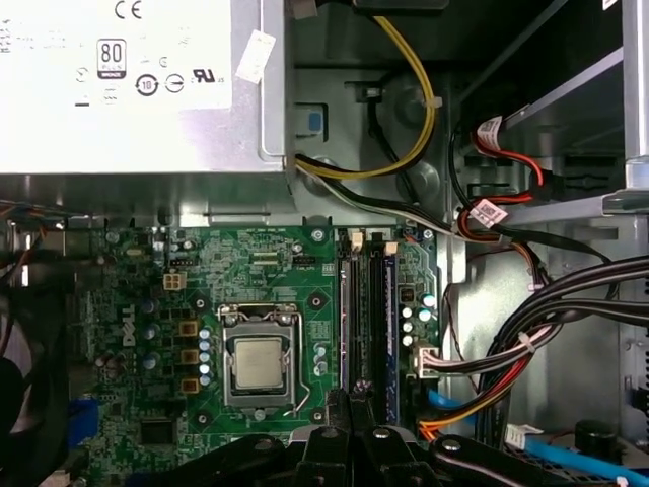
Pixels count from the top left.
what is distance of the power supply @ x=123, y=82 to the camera Roughly 4.7 in.
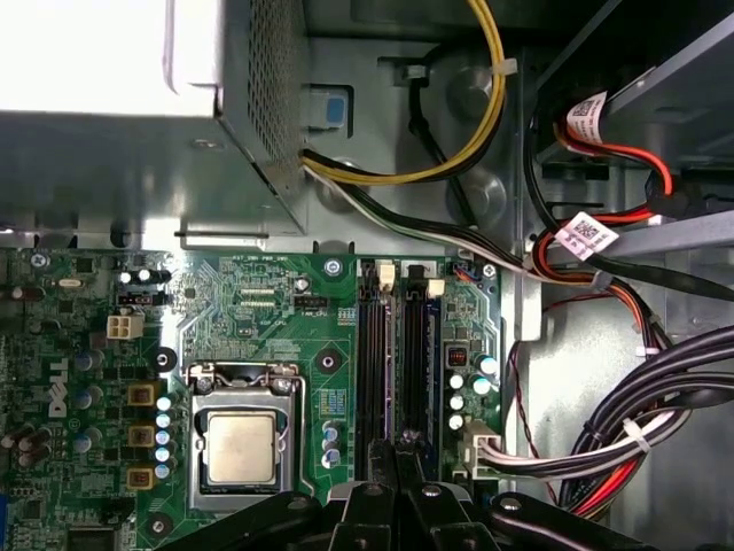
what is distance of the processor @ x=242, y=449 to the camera Roughly 7.9 in.
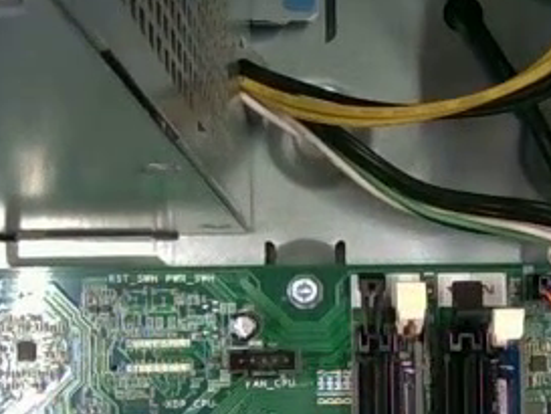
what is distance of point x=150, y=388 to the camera Roughly 7.4 in.
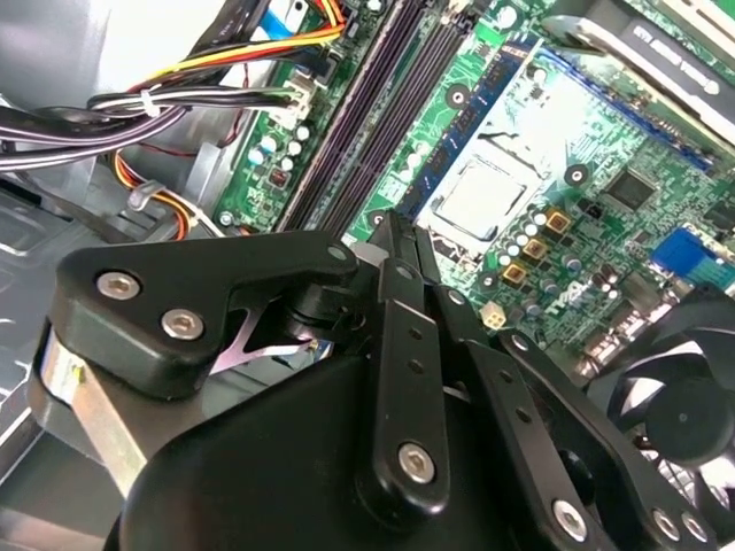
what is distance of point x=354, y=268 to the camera Roughly 4.7 in.
